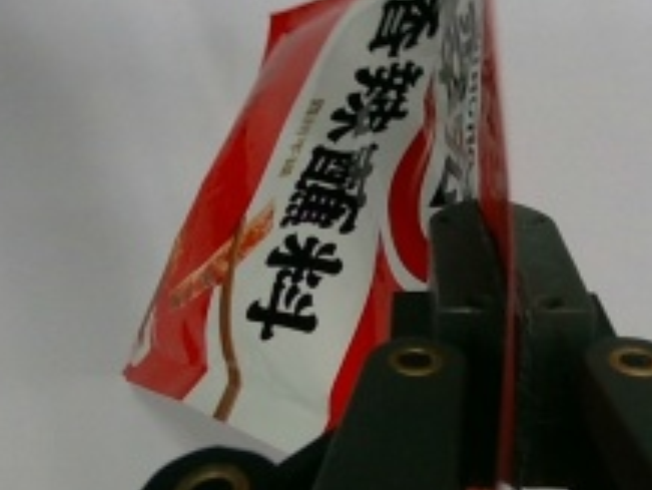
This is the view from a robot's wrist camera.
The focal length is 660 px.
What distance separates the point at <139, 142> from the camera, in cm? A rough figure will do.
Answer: Approximately 27 centimetres.
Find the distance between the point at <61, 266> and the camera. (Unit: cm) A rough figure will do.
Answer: 26 centimetres.
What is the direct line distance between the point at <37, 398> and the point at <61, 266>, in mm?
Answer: That's roughly 47 millimetres.
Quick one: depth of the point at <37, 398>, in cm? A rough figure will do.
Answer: About 24 centimetres from the camera.
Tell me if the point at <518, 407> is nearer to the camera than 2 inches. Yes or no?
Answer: no
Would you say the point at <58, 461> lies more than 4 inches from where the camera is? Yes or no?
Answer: yes
